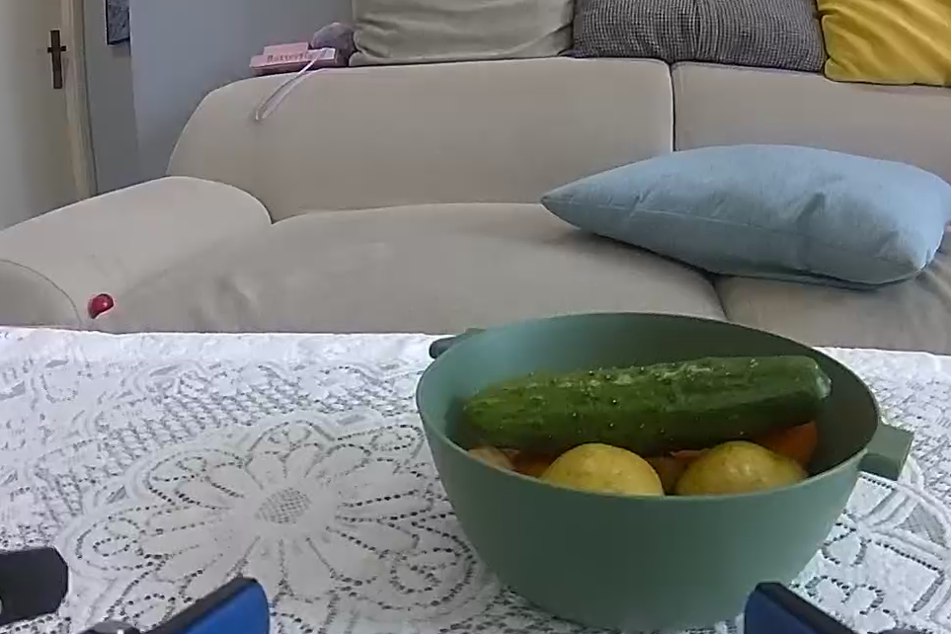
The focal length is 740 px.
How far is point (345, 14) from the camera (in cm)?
138.9
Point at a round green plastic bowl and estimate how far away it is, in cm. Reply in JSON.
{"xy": [620, 563], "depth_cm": 24.4}
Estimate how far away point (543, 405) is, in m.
0.32
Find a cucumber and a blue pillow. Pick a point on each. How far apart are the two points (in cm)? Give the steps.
Cucumber: pixel (670, 407), depth ≈ 30.4 cm
Blue pillow: pixel (730, 210), depth ≈ 74.9 cm
Gap in the image plane ≈ 27.2 cm
Depth gap = 74.9 − 30.4 = 44.5 cm
Distance = √(gap in the image plane² + depth gap²) = √(27.2² + 44.5²) = 52.2 cm
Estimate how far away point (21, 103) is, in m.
2.23
